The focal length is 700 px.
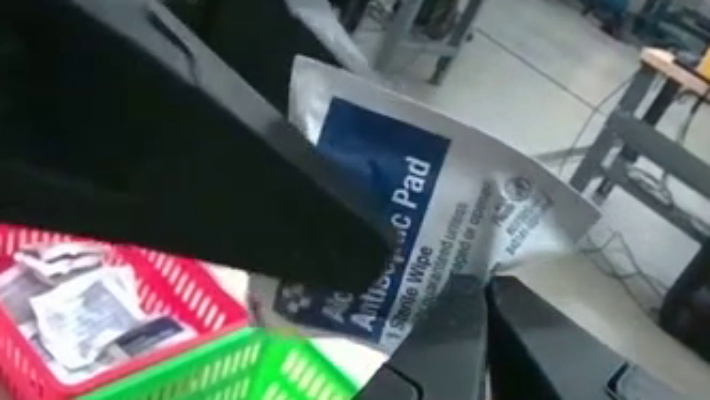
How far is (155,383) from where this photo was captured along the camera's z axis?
1.093 ft

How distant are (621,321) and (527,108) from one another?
174.1cm

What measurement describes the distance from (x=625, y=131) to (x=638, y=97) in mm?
158

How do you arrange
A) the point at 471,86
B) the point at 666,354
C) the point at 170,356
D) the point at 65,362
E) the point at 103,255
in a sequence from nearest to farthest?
the point at 170,356, the point at 65,362, the point at 103,255, the point at 666,354, the point at 471,86

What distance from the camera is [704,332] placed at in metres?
2.494

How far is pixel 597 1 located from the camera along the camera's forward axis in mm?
4789

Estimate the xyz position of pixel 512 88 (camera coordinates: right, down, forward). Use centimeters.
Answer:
(96.8, -68.2, 417.5)

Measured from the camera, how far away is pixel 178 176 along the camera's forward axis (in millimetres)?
104

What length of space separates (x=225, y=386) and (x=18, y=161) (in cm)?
29.3

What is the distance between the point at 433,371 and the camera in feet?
0.237

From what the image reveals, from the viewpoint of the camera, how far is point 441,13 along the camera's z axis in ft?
11.885

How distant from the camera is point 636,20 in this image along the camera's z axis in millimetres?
4631

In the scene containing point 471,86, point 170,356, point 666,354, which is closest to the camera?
point 170,356

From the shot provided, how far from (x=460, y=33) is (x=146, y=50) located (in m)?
3.767

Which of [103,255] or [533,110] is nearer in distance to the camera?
[103,255]

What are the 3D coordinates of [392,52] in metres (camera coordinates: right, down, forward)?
(0.203, -0.762, 3.588)

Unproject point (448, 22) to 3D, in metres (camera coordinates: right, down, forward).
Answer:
(0.501, -0.943, 3.652)

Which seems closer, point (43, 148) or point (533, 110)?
point (43, 148)

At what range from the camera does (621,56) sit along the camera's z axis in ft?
15.413

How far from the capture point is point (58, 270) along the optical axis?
39.4 centimetres

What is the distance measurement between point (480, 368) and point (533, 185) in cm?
3.2

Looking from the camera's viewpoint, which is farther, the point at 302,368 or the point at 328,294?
the point at 302,368
